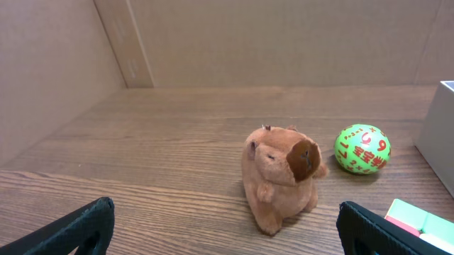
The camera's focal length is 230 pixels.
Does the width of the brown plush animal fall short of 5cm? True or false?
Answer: False
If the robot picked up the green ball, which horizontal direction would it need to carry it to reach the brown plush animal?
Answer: Left
